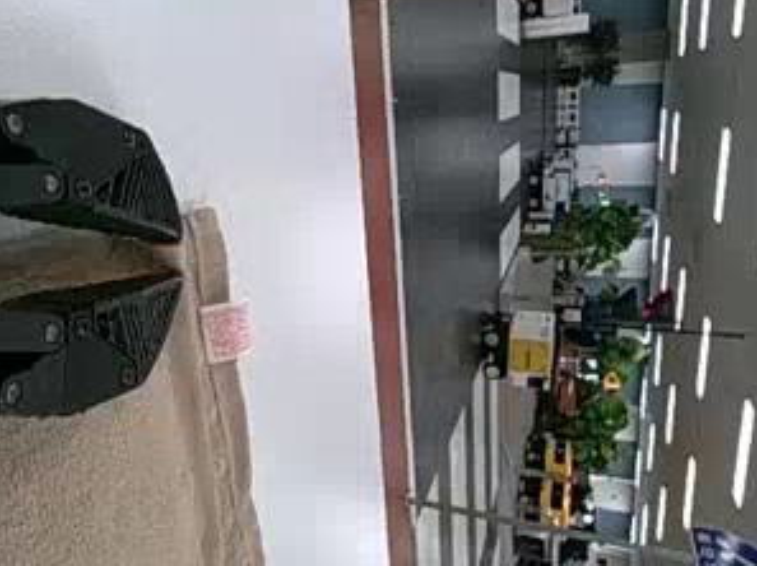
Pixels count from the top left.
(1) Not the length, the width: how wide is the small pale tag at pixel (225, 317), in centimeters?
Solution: Around 1.9 cm
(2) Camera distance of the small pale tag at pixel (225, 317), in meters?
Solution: Around 0.243 m
